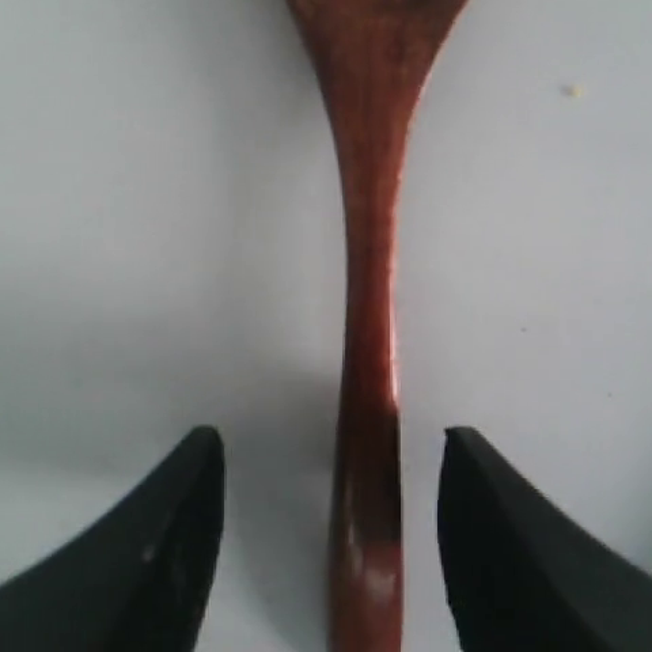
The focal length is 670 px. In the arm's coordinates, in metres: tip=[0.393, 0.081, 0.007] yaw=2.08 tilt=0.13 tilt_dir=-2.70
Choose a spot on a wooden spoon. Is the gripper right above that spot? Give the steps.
Wooden spoon: at (374, 48)
Spot straight below the gripper: (335, 472)
Offset right in the image ~ 0.005 m
Offset up in the image ~ 0.073 m
Image right, in the arm's axes = (cos(yaw), sin(yaw)) = (cos(2.08), sin(2.08)) = (-0.487, 0.873)
Image up, in the arm's axes = (-sin(yaw), cos(yaw)) = (-0.873, -0.487)
Move = offset right * image right + offset up * image up = 0.005 * (-0.487, 0.873) + 0.073 * (-0.873, -0.487) = (-0.066, -0.031) m
New position = tip + move = (0.393, 0.081) + (-0.066, -0.031) = (0.327, 0.050) m
Length of the move = sqrt((-0.066)**2 + (-0.031)**2) = 0.073 m
Lined up (within 0.02 m)? 0.073 >= 0.02, so no
